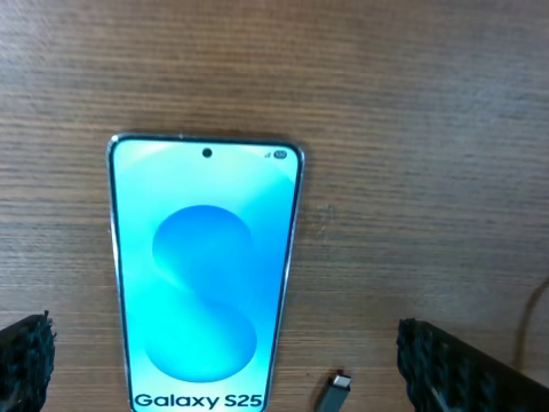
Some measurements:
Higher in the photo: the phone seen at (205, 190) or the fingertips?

the phone seen at (205, 190)

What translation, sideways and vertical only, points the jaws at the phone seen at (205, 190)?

0.9 centimetres to the left / 1.7 centimetres up

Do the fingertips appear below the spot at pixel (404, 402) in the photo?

no

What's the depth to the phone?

13.9 centimetres

